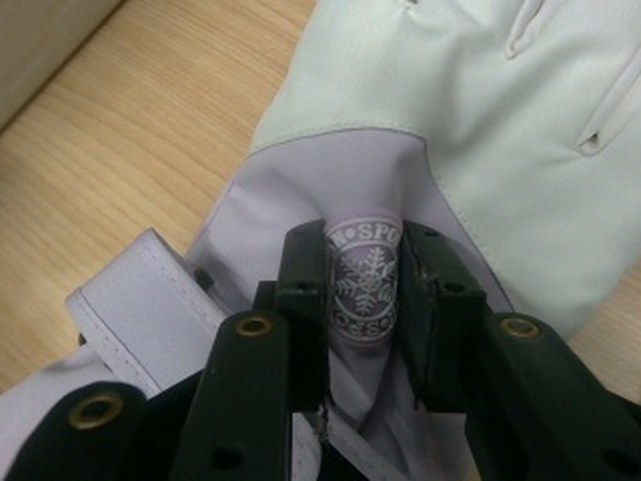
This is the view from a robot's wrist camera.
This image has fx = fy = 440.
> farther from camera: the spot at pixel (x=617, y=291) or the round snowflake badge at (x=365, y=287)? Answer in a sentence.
Of the spot at pixel (x=617, y=291) and the round snowflake badge at (x=365, y=287), the more remote from the camera is the spot at pixel (x=617, y=291).
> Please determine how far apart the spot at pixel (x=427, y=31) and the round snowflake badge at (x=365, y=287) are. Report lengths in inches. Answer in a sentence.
Between the spot at pixel (x=427, y=31) and the round snowflake badge at (x=365, y=287), the distance is 2.5 in.
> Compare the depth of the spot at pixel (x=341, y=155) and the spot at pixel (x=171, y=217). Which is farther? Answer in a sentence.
Between the spot at pixel (x=171, y=217) and the spot at pixel (x=341, y=155), the one that lies farther from the camera is the spot at pixel (x=171, y=217).
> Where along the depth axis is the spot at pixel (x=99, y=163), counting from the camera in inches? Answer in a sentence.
Seen from the camera, the spot at pixel (x=99, y=163) lies at a depth of 7.9 in.
